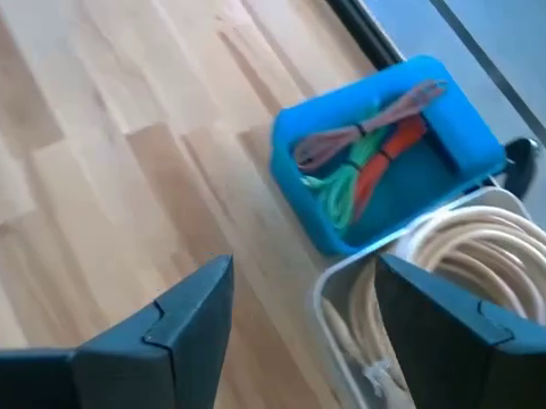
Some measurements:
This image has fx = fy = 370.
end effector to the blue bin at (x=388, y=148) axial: 26 cm.
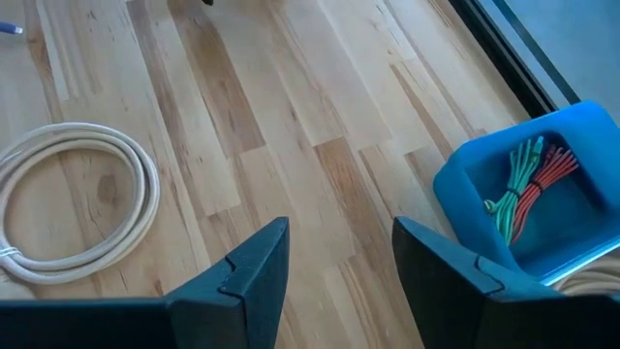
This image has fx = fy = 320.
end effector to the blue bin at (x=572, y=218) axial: 21 cm.
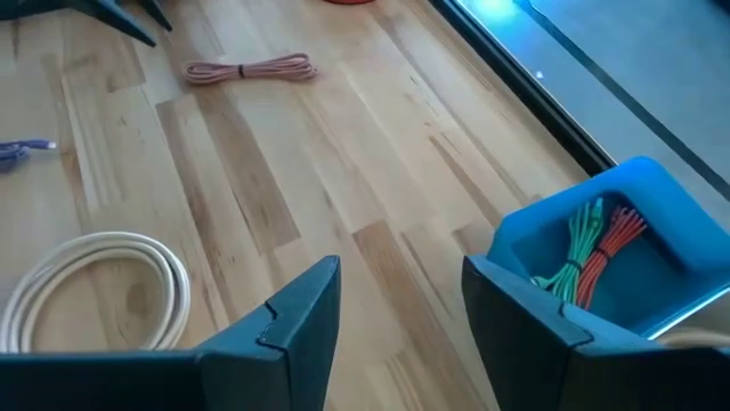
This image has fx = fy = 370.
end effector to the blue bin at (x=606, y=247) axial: 22 cm.
